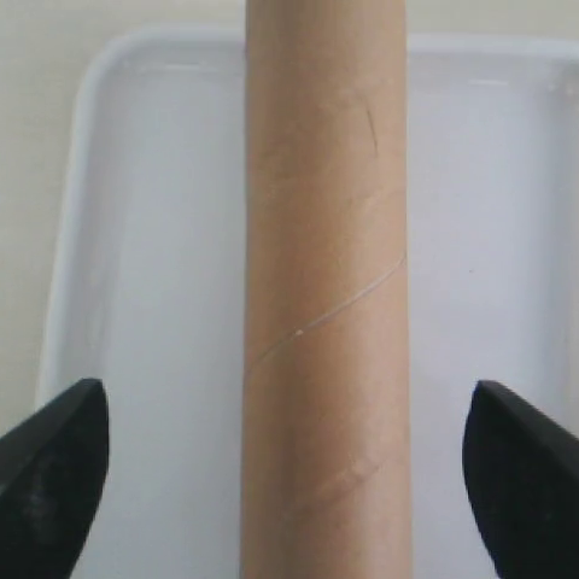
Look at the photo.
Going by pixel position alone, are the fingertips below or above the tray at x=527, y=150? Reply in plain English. The fingertips appear below the tray at x=527, y=150 in the photo.
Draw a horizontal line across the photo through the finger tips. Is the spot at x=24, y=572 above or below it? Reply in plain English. In the photo, the spot at x=24, y=572 is below the finger tips.
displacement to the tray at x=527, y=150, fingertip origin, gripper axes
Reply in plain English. To get to the tray: 3.2 in right, 1.5 in up and 4.1 in forward.
